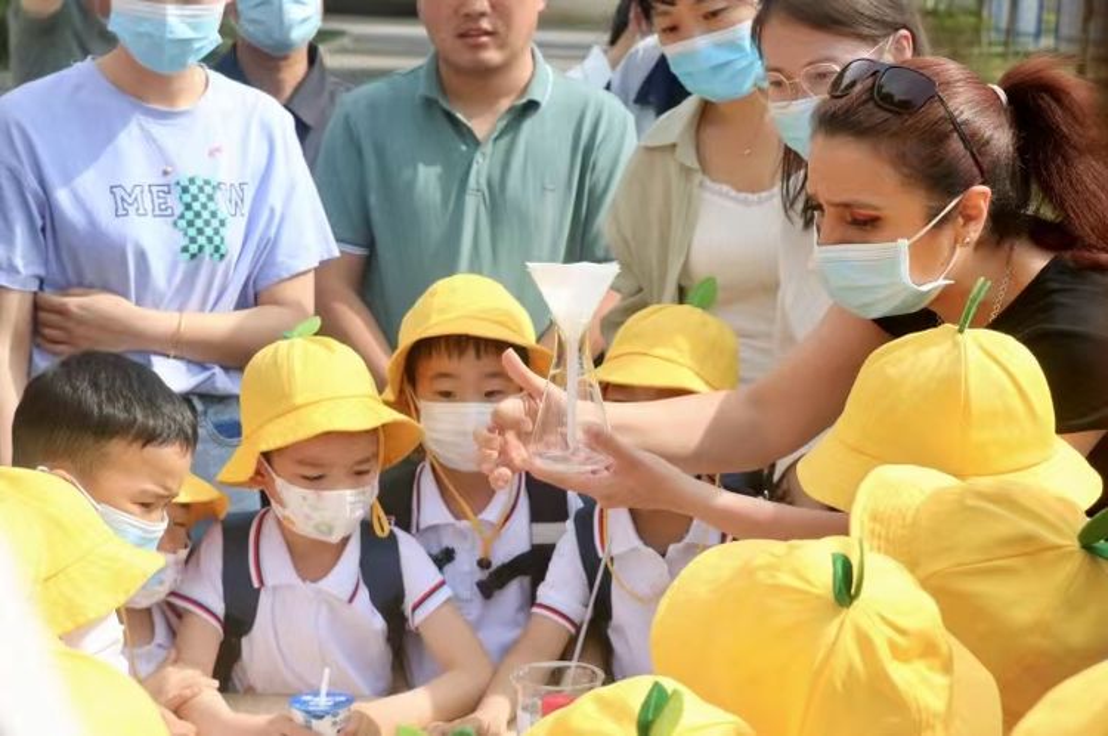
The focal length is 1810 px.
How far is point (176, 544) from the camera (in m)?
3.559
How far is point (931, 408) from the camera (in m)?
2.025
